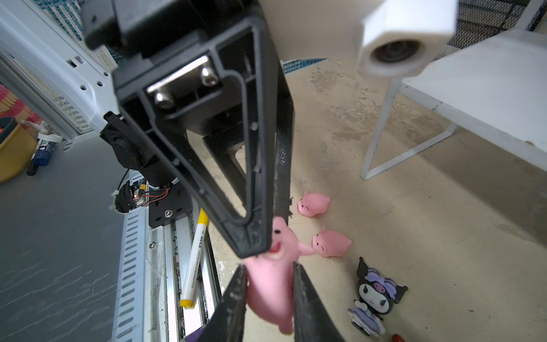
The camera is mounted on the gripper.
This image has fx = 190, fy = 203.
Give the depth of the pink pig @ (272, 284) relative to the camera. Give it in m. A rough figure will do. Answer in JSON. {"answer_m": 0.08}
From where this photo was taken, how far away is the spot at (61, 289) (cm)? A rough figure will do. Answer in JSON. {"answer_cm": 28}
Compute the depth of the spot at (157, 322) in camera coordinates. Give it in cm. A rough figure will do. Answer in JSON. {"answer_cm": 24}
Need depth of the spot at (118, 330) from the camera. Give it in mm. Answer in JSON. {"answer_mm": 241}
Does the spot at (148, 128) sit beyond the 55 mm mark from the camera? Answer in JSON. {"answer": true}
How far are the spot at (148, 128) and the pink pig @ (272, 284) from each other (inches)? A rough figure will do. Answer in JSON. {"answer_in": 3}
